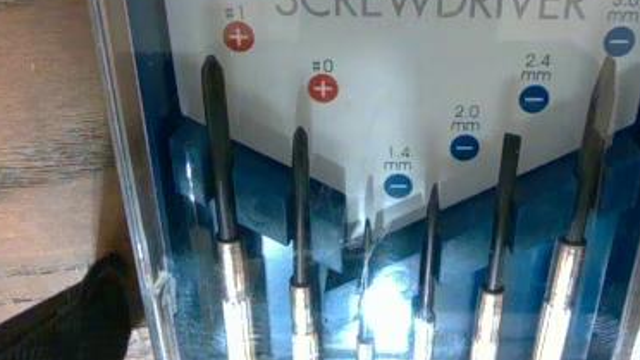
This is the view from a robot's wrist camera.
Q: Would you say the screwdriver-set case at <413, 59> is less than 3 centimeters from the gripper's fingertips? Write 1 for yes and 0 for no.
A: 0
